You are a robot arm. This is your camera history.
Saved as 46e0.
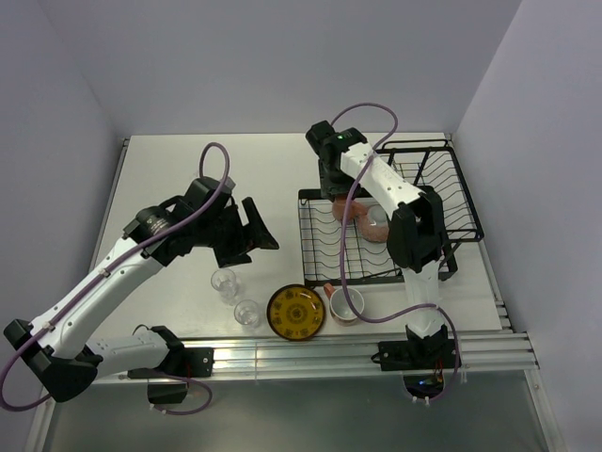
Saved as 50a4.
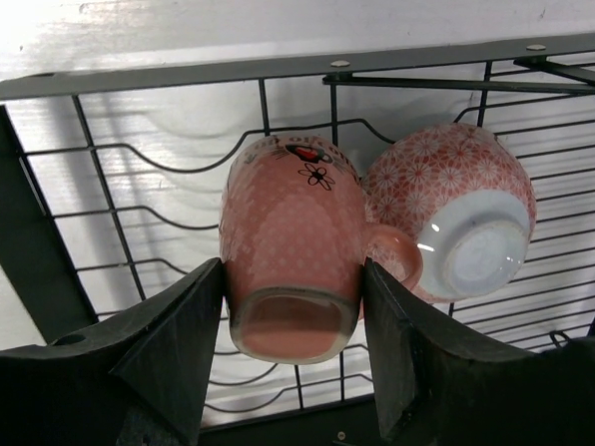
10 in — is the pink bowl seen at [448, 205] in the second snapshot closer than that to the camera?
yes
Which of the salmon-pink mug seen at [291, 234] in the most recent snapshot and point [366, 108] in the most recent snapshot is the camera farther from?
point [366, 108] in the most recent snapshot
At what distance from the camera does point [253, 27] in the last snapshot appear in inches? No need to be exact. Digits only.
8
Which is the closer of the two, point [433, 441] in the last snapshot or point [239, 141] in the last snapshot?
point [433, 441] in the last snapshot
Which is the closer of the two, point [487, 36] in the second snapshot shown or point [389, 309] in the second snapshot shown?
point [389, 309] in the second snapshot shown
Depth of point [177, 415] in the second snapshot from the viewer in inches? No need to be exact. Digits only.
4
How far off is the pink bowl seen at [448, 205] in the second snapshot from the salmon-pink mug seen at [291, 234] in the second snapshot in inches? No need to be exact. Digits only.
4
